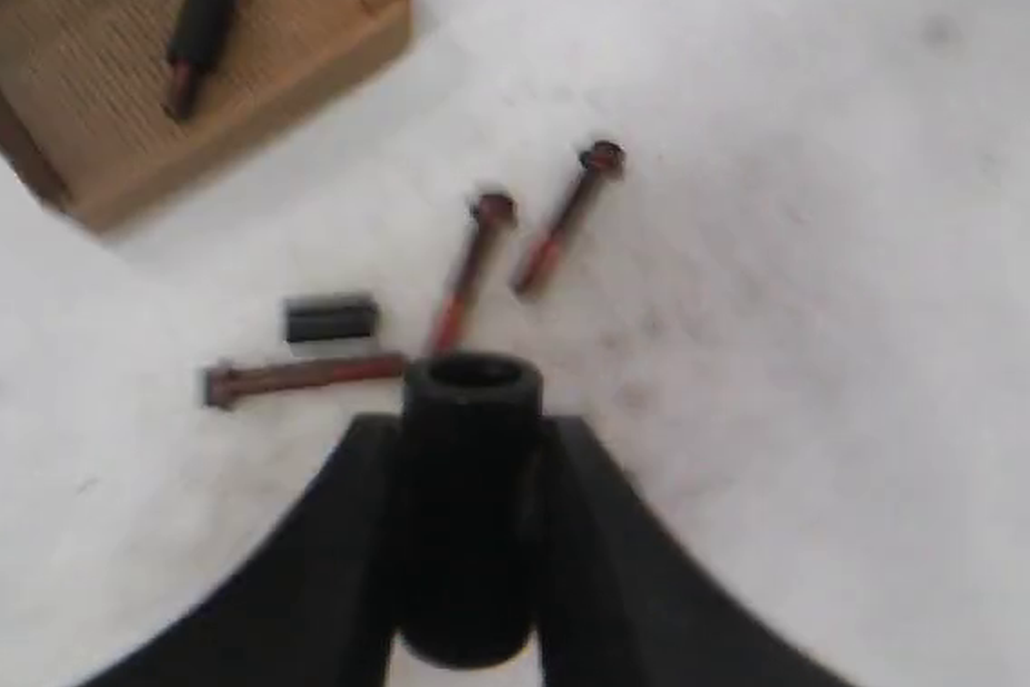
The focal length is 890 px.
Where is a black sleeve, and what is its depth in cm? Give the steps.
Position in the image: (468, 508)
Opposite edges: (459, 668), (475, 353)
Span in pixels = √((475 - 459)² + (668 - 353)²) = 315 px
Physical span ≈ 3.7 cm
Distance = focal length × physical span / span in pixels = 890 × 3.7 / 315 = 10.5 cm
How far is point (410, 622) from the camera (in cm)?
10.8
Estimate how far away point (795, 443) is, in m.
0.35
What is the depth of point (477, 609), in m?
0.10
